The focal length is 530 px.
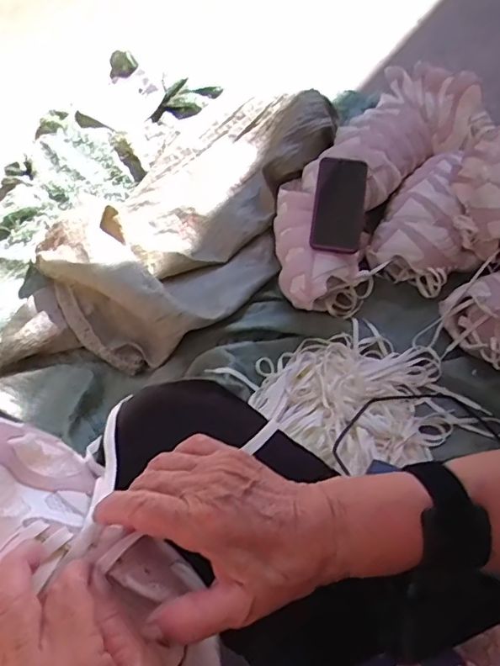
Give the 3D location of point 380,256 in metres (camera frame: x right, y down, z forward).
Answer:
(0.228, -0.134, 0.930)

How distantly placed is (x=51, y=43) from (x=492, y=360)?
117.7cm

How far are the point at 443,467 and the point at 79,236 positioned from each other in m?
0.708

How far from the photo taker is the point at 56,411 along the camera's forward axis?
0.807 meters

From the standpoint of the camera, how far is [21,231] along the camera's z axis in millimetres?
981

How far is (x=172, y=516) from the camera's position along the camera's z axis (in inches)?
10.59

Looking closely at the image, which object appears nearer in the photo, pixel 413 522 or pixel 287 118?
pixel 413 522

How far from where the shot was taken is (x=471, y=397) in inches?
34.21

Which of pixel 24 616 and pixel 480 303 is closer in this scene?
pixel 24 616

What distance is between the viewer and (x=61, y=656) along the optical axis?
0.232 metres

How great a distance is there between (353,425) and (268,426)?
40.7 cm

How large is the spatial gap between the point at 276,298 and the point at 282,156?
0.920 feet

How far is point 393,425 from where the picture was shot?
32.34 inches

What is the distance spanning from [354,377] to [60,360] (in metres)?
0.483

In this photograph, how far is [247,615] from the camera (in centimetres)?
26.4

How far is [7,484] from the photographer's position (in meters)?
0.313

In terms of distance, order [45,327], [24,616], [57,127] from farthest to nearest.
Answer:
[57,127]
[45,327]
[24,616]

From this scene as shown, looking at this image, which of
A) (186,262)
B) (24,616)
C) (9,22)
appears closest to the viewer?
(24,616)

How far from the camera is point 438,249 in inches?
36.54

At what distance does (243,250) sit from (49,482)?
69.6 centimetres

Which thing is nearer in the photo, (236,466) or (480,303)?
(236,466)

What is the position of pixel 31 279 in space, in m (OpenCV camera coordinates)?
(-0.386, -0.095, 0.946)

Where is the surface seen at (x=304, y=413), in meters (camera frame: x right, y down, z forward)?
(0.083, 0.123, 0.817)
